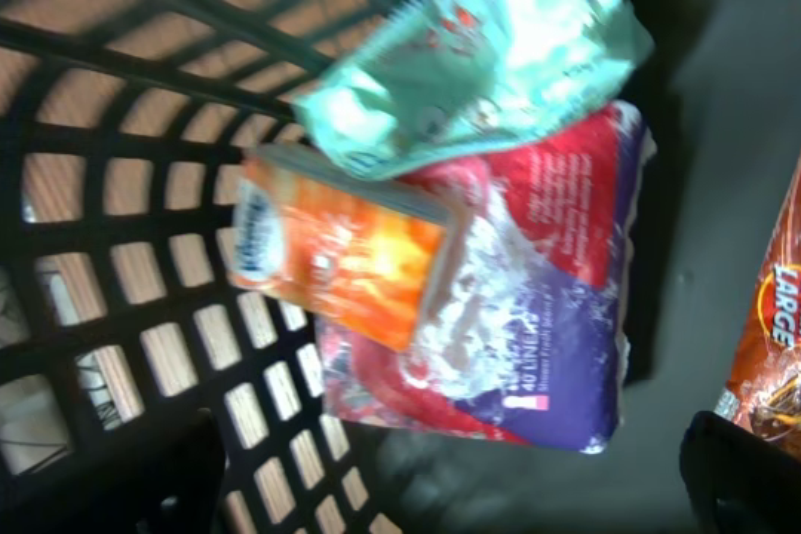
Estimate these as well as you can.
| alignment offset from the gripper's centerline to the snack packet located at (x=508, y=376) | 2 cm right and 4 cm down |
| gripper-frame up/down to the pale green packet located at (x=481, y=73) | 6 cm up |
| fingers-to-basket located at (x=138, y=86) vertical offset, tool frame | 6 cm up |
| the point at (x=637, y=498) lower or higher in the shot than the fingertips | lower |
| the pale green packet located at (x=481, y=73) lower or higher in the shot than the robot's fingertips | higher |
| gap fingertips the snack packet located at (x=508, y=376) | 9 cm |
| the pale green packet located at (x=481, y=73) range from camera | 16 cm |
